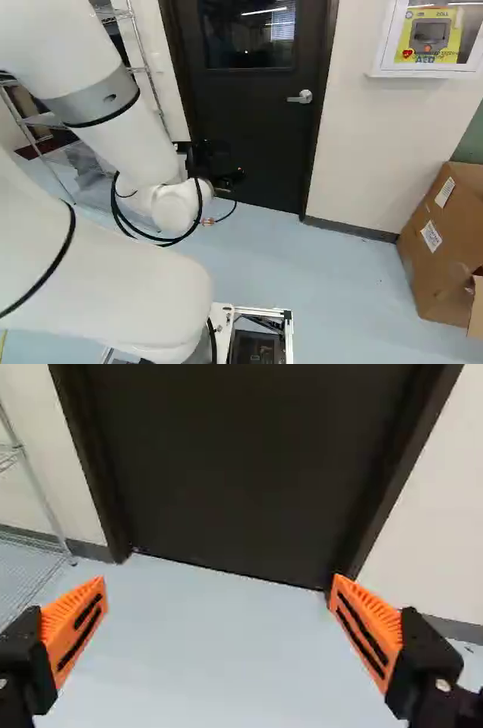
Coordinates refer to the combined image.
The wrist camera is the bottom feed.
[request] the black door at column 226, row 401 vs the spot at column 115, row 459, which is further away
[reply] spot at column 115, row 459
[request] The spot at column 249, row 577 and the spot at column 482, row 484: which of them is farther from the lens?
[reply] spot at column 249, row 577
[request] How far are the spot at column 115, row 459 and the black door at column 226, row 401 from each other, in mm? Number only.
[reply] 484
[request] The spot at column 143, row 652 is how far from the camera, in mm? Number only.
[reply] 984
